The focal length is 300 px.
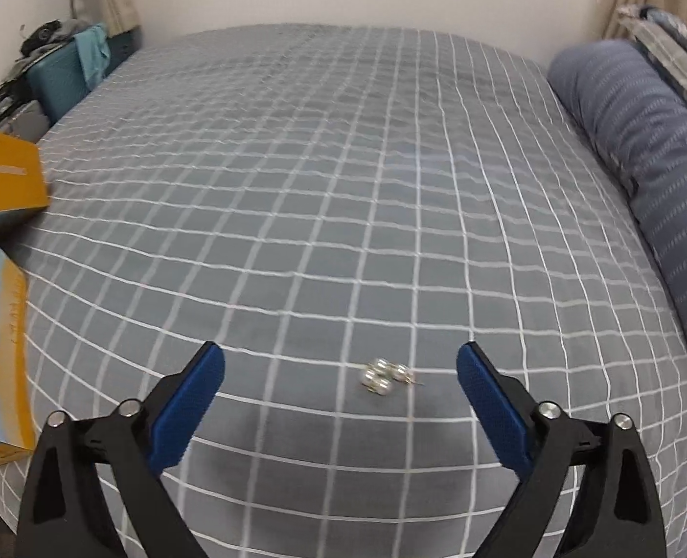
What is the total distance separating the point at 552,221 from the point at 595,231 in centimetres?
8.7

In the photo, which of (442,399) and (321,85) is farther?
(321,85)

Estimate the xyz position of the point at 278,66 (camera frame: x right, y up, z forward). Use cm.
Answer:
(-15.4, 49.6, 56.8)

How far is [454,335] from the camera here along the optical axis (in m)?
0.225

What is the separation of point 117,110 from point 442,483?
0.908 meters

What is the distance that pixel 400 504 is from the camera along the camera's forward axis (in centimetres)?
15.4

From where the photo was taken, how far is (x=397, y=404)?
0.635 ft

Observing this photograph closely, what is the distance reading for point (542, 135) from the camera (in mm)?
456

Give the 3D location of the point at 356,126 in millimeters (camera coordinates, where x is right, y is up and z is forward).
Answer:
(20, 230, 416)

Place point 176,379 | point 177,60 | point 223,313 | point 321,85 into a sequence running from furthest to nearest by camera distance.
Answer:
point 177,60 > point 321,85 > point 223,313 > point 176,379

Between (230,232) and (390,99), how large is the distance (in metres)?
0.402

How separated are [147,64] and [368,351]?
1.080 m

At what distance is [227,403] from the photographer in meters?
0.187

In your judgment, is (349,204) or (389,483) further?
(349,204)

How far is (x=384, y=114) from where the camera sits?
1.460 feet

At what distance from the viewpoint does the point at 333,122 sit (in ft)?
1.386

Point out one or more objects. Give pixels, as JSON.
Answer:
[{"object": "blue striped pillow", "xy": [654, 166]}]

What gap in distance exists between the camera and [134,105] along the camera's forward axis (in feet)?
1.667
